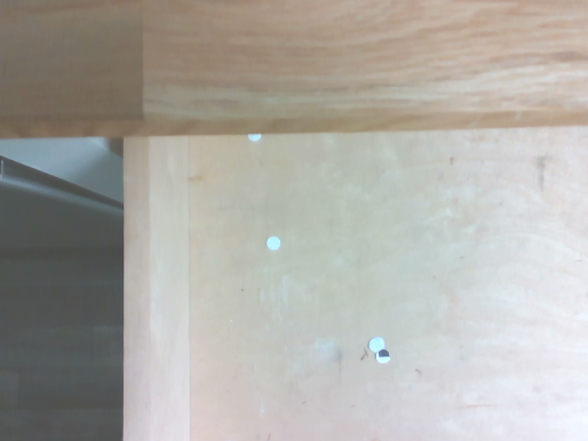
1. Is it the surface at x=124, y=16 or the surface at x=462, y=280 that's farther from the camera?
The surface at x=462, y=280.
2. How distant is the surface at x=247, y=26 from the surface at x=124, y=16? Round it.
4 centimeters.
3. What's the range from the camera to the surface at x=340, y=33? Round it.
21 centimeters.
4. Tell me the distance between the surface at x=460, y=112 and the surface at x=340, y=33. Round it.
4 centimeters.
5. I want to know how far the surface at x=247, y=26 is from the camera. Round it.
21 centimeters.
6. The surface at x=539, y=96 and the surface at x=208, y=63: distance? Round it.
10 centimeters.
7. Tell me the distance from the viewpoint to the surface at x=460, y=112. Round it.
21 centimeters.
